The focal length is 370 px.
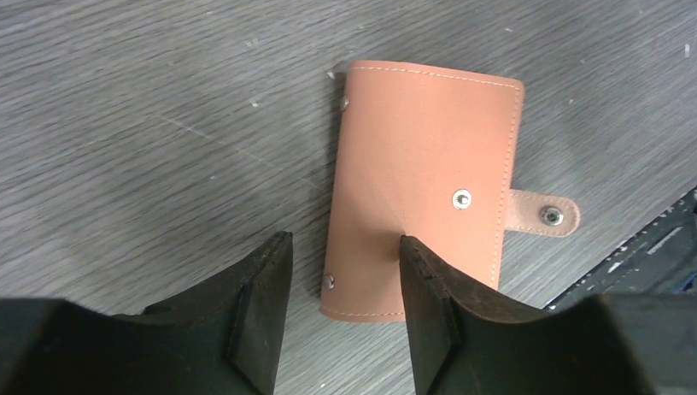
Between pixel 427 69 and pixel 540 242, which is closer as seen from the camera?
pixel 427 69

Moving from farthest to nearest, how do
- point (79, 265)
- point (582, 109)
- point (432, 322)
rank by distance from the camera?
point (582, 109) → point (79, 265) → point (432, 322)

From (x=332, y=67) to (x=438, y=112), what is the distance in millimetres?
49

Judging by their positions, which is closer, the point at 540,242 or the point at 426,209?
the point at 426,209

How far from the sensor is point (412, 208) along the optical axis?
145 mm

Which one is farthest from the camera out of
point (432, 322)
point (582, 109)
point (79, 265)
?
point (582, 109)

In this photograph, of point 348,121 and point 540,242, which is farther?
point 540,242

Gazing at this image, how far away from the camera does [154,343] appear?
0.154ft

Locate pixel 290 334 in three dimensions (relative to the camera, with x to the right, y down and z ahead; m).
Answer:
(-0.025, 0.061, 0.163)

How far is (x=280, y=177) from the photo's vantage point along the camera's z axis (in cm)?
15.3

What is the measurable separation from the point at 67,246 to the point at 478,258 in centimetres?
15.4

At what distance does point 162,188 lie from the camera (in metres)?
0.137

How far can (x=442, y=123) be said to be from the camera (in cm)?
14.1

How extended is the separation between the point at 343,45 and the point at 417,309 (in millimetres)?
111

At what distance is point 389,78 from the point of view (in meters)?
0.137

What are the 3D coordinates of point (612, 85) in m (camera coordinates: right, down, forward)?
(0.160, -0.068, 0.220)

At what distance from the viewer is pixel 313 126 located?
15.5cm

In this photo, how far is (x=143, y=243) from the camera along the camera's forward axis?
0.449ft

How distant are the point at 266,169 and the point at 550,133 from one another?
0.159 meters

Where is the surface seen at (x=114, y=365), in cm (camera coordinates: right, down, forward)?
(-2.7, 1.9, 4.2)

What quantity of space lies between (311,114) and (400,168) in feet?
0.145

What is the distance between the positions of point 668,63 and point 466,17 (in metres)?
0.163

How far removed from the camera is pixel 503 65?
188mm
